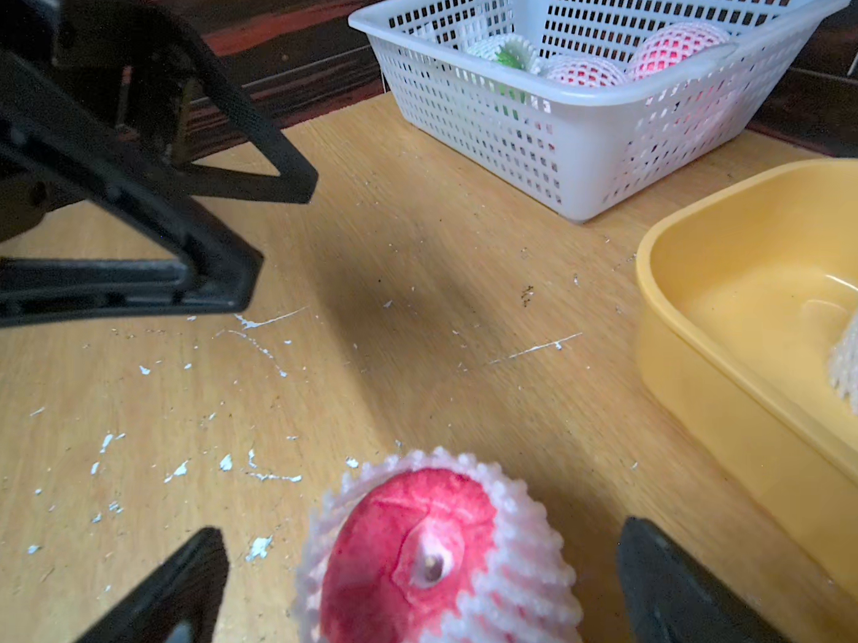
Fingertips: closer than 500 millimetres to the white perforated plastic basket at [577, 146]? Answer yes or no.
Yes
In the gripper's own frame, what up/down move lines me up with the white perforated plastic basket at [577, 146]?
Up 59 millimetres
